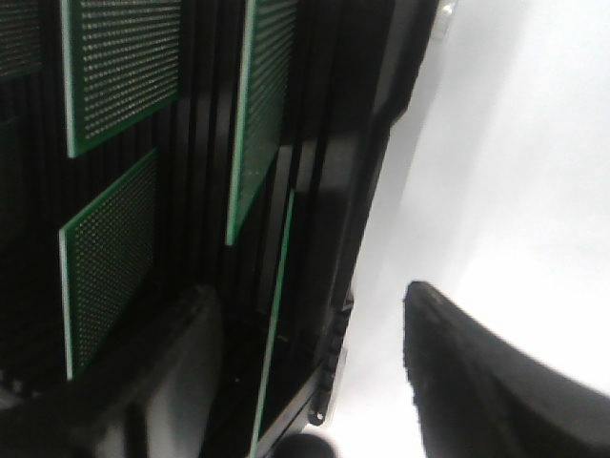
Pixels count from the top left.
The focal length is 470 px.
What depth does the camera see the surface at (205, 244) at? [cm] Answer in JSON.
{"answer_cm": 20.9}
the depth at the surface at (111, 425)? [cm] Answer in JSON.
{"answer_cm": 6.1}
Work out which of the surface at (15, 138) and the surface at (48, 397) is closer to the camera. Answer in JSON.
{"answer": "surface at (48, 397)"}
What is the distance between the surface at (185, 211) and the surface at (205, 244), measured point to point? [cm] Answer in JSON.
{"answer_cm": 1.7}
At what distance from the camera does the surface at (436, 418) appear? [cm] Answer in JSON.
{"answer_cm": 9.6}
